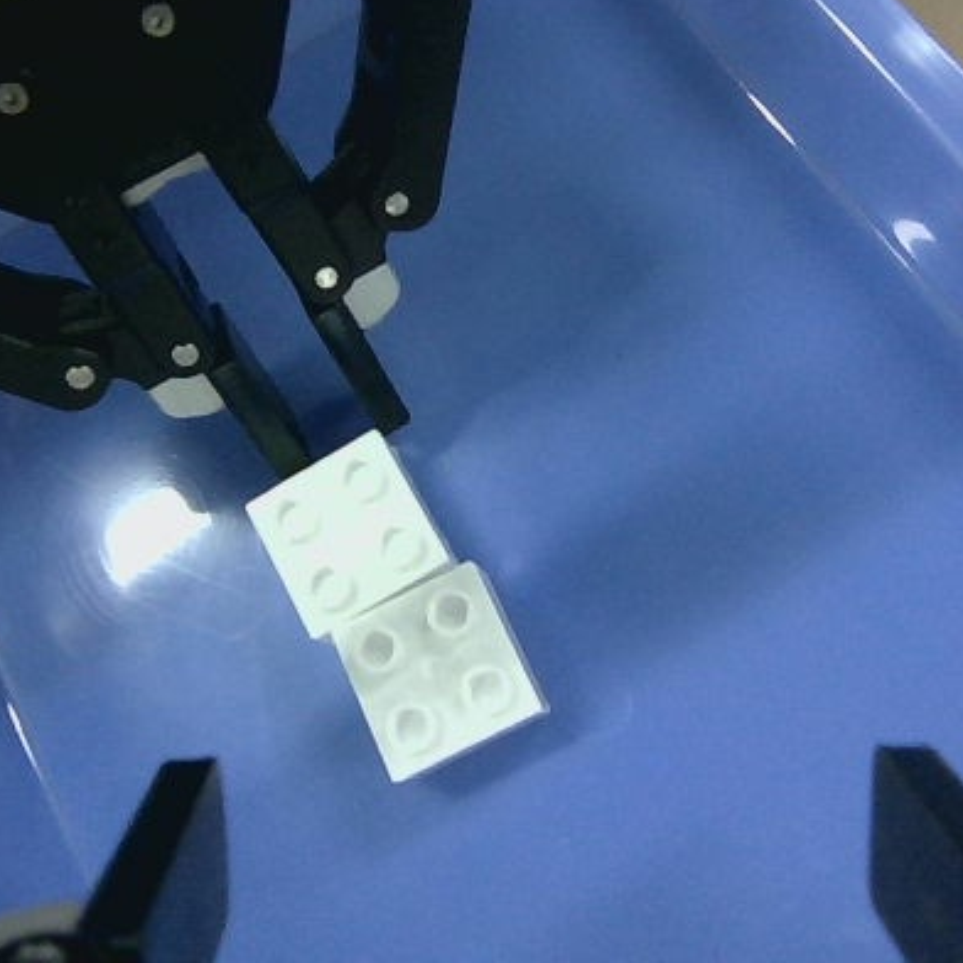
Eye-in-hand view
What is the forward (approach-axis) distance from the jaw tips to the white block at (x=433, y=662)? Tell me briefly.
58 millimetres.

Measure the sideways offset of the white block at (x=433, y=662) from the jaws. Tell me briefly.
It comes to 16 millimetres to the left.

